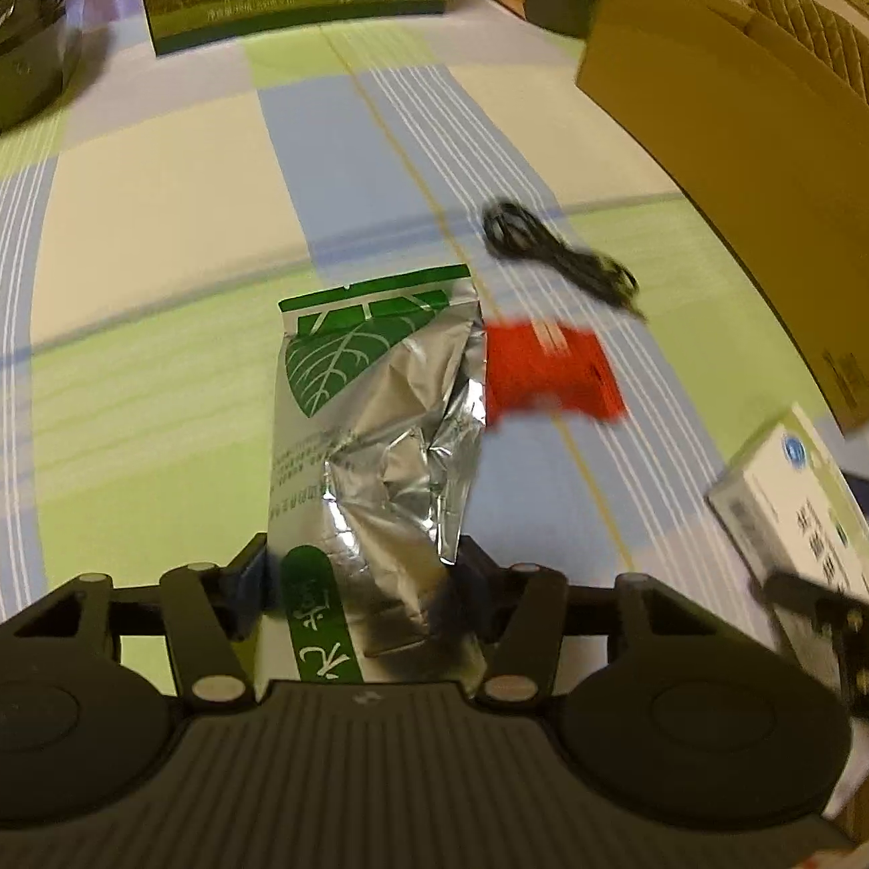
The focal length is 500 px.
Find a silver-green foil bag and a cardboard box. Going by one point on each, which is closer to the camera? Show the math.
Silver-green foil bag: at (380, 414), depth: about 13.1 cm
Cardboard box: at (670, 67), depth: about 22.1 cm
Depths: 13.1 < 22.1
Closer to the camera: silver-green foil bag
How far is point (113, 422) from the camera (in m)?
0.19
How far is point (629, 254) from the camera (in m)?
0.24
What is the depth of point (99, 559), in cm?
16.8
